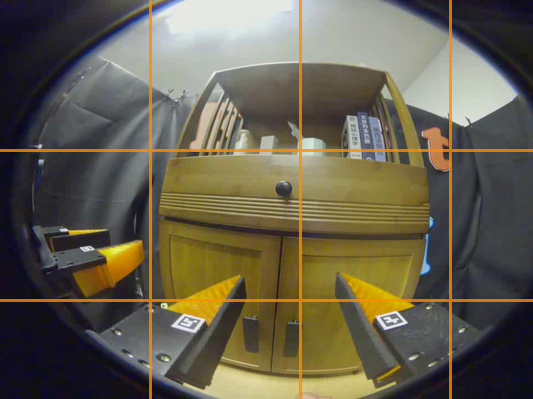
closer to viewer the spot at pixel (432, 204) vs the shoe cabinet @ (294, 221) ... shoe cabinet @ (294, 221)
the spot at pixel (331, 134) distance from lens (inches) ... 25.6
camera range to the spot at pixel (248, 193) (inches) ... 11.0
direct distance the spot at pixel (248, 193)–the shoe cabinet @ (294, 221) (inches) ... 3.5
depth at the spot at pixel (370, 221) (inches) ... 9.0
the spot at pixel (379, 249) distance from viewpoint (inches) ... 8.8
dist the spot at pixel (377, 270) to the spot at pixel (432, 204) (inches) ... 24.5
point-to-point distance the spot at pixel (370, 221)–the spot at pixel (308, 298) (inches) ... 6.6
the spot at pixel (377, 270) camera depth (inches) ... 8.6
